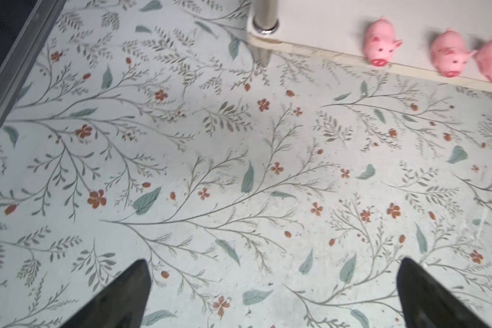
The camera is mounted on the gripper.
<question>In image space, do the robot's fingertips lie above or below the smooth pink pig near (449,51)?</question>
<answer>below</answer>
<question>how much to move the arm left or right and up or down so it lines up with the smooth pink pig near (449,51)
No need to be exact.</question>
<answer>right by 194 mm, up by 39 mm</answer>
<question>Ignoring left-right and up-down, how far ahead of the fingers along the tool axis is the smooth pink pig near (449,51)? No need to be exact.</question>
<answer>214 mm</answer>
